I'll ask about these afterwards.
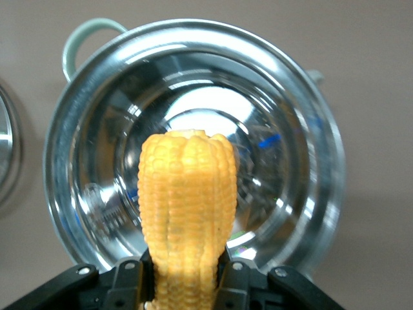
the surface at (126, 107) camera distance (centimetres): 25.5
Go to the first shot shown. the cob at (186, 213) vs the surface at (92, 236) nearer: cob at (186, 213)
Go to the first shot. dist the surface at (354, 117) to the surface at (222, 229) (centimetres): 24.7
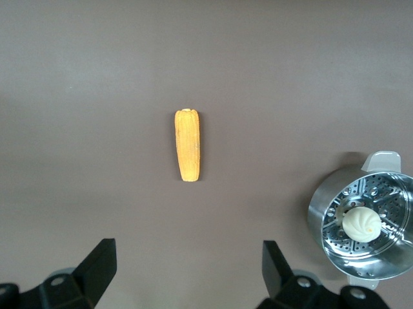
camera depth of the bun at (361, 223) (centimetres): 54.0
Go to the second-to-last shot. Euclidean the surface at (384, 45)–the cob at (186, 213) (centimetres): 30.8
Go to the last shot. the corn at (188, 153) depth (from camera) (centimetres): 52.6
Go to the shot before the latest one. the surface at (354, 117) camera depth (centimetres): 29.2
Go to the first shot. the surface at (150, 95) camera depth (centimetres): 26.0
